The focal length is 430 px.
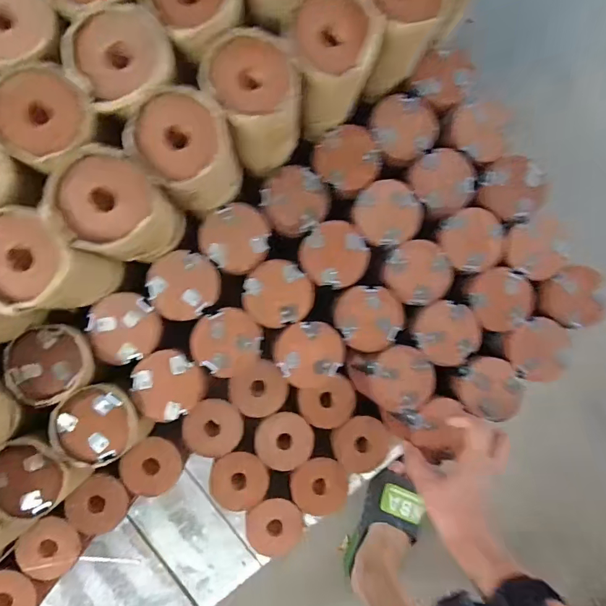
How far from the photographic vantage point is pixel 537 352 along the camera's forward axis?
537 mm

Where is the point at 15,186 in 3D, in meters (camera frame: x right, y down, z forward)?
(-0.243, -0.099, 0.368)

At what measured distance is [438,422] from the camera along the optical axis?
1.658 ft

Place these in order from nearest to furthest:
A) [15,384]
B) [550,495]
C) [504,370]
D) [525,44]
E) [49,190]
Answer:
[49,190]
[15,384]
[504,370]
[550,495]
[525,44]

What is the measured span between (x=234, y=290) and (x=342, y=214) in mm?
157

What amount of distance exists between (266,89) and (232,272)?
0.627ft

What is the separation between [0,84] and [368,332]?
423mm

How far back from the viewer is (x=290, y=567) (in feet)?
3.198

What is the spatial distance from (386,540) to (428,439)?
335mm

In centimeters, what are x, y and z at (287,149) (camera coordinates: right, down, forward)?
(-1.8, -17.3, 48.7)

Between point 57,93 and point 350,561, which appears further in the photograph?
point 350,561

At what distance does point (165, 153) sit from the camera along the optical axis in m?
0.384

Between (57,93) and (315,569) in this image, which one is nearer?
(57,93)

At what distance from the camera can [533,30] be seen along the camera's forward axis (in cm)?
117.8

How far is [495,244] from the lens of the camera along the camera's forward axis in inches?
20.44

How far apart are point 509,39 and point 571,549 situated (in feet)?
4.308

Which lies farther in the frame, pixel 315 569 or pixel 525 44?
pixel 525 44

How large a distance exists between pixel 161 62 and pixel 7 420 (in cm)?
38.3

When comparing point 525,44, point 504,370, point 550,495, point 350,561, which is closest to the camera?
point 504,370

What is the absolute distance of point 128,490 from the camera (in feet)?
1.877

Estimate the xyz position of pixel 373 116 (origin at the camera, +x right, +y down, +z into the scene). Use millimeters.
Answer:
(84, -224, 522)

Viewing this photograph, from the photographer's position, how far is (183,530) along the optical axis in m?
0.666

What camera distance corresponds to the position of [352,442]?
0.596 m
